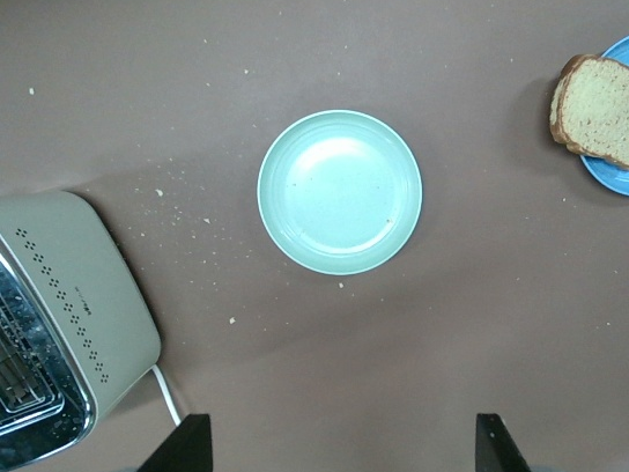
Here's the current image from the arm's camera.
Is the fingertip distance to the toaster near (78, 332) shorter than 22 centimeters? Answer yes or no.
No.
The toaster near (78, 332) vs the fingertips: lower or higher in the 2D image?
Higher.
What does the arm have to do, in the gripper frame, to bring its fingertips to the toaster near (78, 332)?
27.3 centimeters left, 3.6 centimeters down and 25.7 centimeters forward.
